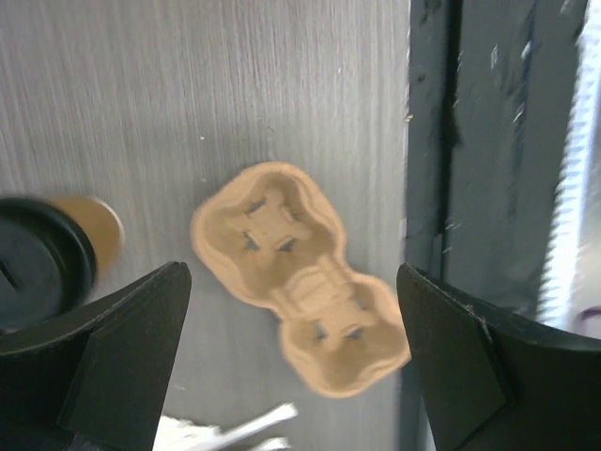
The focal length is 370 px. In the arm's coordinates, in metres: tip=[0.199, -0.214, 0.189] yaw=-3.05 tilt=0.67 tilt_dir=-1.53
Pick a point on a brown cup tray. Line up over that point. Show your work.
Brown cup tray: pixel (269, 235)
Spot straight below the gripper: (286, 207)
Error right in the picture: about -0.014 m
Error up in the picture: about -0.026 m
Picture right, in the arm's axes = (cos(yaw), sin(yaw)) = (cos(-3.05), sin(-3.05)) = (-0.996, -0.091)
Picture up, in the arm's axes = (-sin(yaw), cos(yaw)) = (0.091, -0.996)
Move = error right * picture right + error up * picture up = -0.014 * (-0.996, -0.091) + (-0.026) * (0.091, -0.996) = (0.012, 0.027) m
New position = tip + move = (0.199, -0.214) + (0.012, 0.027) = (0.211, -0.187) m
Length of the move = sqrt(0.012^2 + 0.027^2) = 0.030 m
Already lined up (within 0.02 m)? 0.030 >= 0.02, so no
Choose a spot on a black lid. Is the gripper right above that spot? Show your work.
Black lid: pixel (47, 253)
Spot straight below the gripper: (286, 207)
Error right in the picture: about -0.140 m
Error up in the picture: about -0.010 m
Picture right, in the arm's axes = (cos(yaw), sin(yaw)) = (cos(-3.05), sin(-3.05)) = (-0.996, -0.091)
Picture up, in the arm's axes = (-sin(yaw), cos(yaw)) = (0.091, -0.996)
Move = error right * picture right + error up * picture up = -0.140 * (-0.996, -0.091) + (-0.010) * (0.091, -0.996) = (0.139, 0.023) m
New position = tip + move = (0.199, -0.214) + (0.139, 0.023) = (0.338, -0.191) m
Length of the move = sqrt(0.139^2 + 0.023^2) = 0.141 m
Lined up (within 0.02 m)? 0.141 >= 0.02, so no
